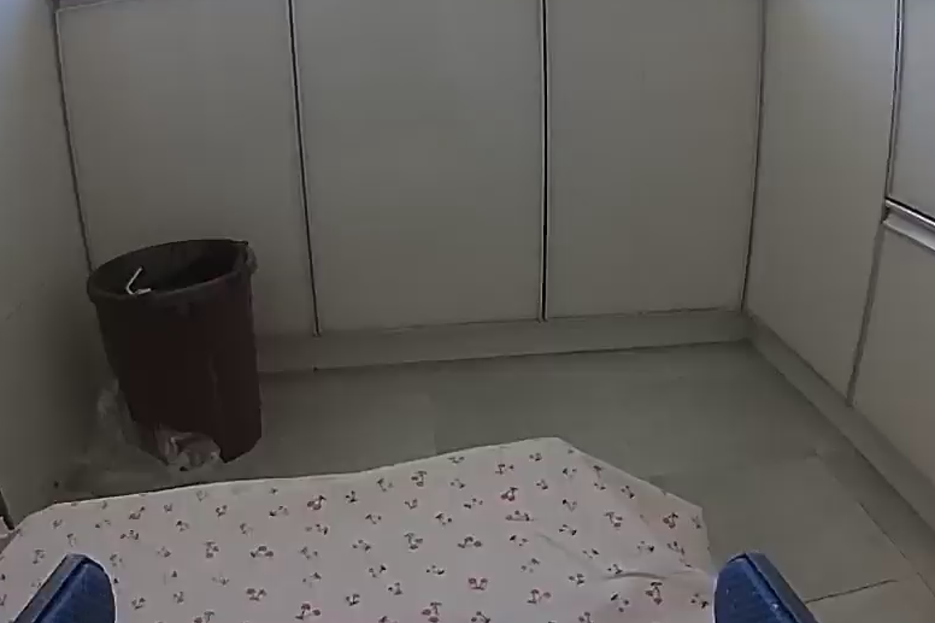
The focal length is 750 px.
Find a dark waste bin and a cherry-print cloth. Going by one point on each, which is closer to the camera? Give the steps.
Dark waste bin: at (181, 347), depth ~ 99.5 cm
Cherry-print cloth: at (370, 523), depth ~ 55.3 cm
Comparison: 55.3 < 99.5
Closer to the camera: cherry-print cloth
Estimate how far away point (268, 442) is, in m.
1.162
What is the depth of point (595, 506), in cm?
55.2
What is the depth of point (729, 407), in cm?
118.8
